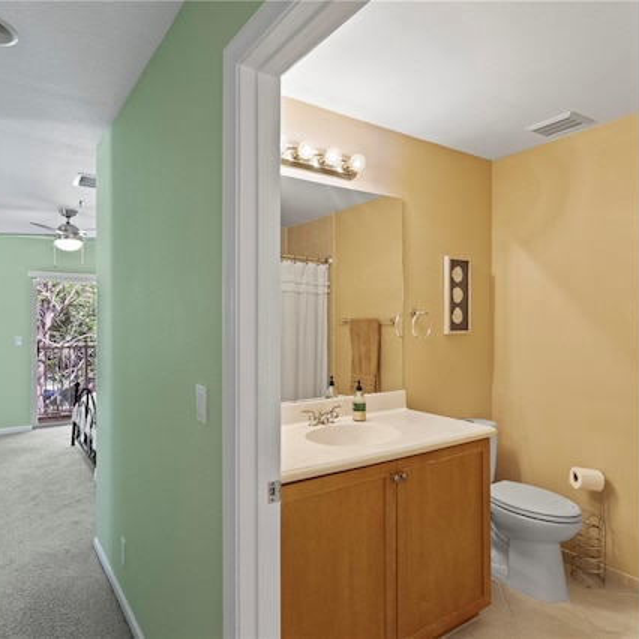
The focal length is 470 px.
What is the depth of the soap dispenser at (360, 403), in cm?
229.7
